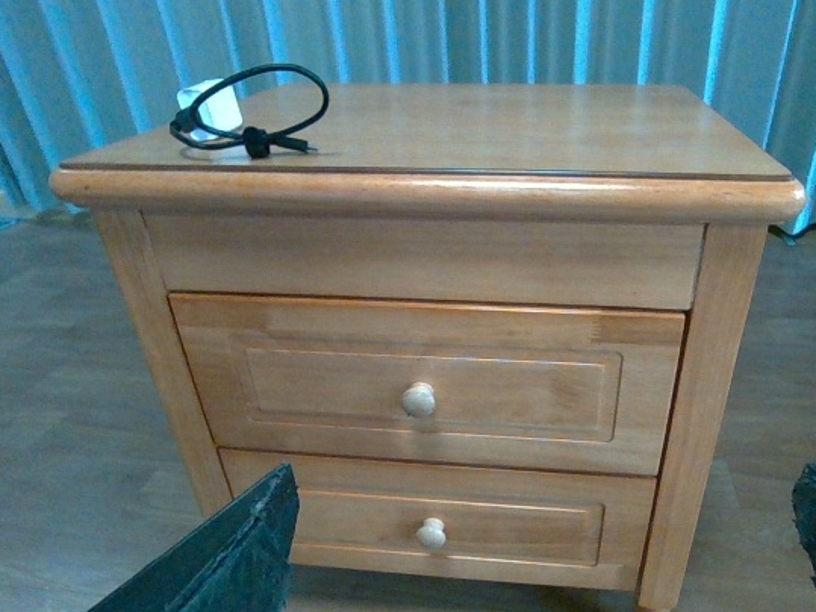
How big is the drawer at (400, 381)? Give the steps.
True size ≈ 36.6 cm
Edge pixels: (192, 371), (670, 394)
Apparent size = √((670 - 192)² + (394 - 371)²) = 479 px
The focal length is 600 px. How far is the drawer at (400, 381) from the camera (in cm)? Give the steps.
Depth = focal length × true size / apparent size = 600 × 36.6 / 479 = 45.8 cm
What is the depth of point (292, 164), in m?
0.385
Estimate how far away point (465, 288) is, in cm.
40.8
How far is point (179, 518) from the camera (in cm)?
77.3
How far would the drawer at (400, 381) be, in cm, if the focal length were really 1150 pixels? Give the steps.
Depth = focal length × true size / apparent size = 1150 × 36.6 / 479 = 87.9 cm
